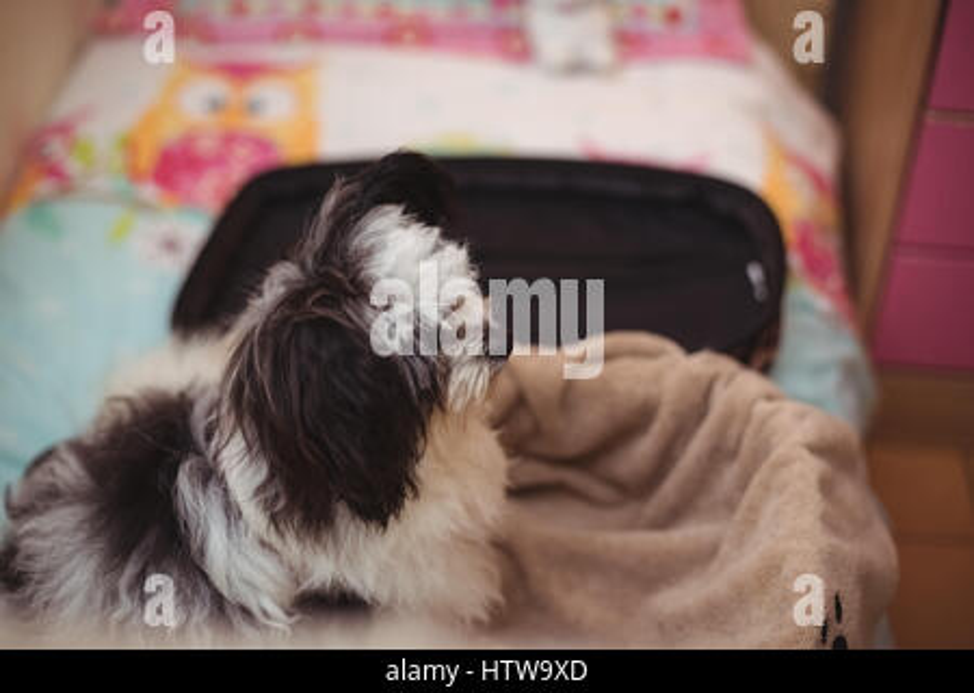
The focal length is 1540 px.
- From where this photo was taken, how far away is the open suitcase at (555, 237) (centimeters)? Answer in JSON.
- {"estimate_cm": 149.2}
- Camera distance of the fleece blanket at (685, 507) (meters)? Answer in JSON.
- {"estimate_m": 1.206}
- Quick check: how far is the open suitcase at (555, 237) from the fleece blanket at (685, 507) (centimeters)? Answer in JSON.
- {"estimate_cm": 37.9}
